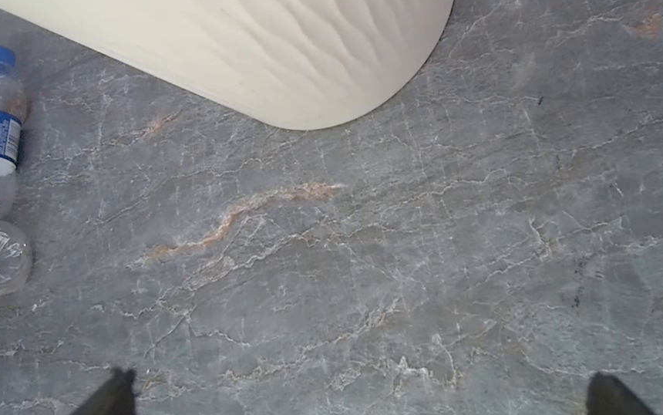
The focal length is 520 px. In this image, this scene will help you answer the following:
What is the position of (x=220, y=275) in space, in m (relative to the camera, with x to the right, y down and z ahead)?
(-0.080, 0.043, 0.402)

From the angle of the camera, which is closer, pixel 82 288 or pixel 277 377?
pixel 277 377

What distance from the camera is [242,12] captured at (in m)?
0.214

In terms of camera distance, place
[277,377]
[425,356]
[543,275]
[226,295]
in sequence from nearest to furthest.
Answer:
[543,275]
[425,356]
[277,377]
[226,295]

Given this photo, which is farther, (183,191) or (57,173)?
(57,173)

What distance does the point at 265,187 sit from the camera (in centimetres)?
39.7

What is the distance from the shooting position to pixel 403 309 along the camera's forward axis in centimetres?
34.2

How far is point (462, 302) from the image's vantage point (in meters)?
0.327

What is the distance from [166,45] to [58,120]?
330 millimetres

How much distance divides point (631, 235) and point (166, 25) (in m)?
0.266

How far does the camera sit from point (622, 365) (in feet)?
0.948

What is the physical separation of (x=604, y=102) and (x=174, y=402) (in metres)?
0.347

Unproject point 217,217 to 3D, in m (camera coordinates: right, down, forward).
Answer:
(-0.086, 0.003, 0.411)

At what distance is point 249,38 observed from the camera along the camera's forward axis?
0.766 feet

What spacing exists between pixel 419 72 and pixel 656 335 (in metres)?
0.202

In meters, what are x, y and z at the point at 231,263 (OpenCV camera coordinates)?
(-0.072, 0.035, 0.399)

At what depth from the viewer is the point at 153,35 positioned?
0.216 metres

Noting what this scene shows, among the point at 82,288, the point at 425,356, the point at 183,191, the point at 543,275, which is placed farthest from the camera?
the point at 82,288

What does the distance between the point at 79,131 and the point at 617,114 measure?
0.446 meters

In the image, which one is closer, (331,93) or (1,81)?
(331,93)

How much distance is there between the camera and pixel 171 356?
0.410 meters

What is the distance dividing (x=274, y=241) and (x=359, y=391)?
0.110 m

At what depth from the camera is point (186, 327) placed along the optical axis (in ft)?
1.340
